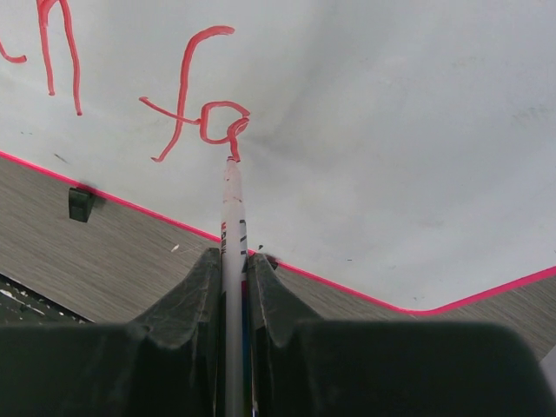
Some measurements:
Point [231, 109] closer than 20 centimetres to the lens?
yes
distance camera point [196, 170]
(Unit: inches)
8.4 inches
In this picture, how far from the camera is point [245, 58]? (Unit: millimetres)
149 millimetres
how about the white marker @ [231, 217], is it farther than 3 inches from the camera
yes
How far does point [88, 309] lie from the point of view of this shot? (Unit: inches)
12.0 inches
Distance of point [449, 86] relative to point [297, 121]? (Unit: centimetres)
6.0 centimetres
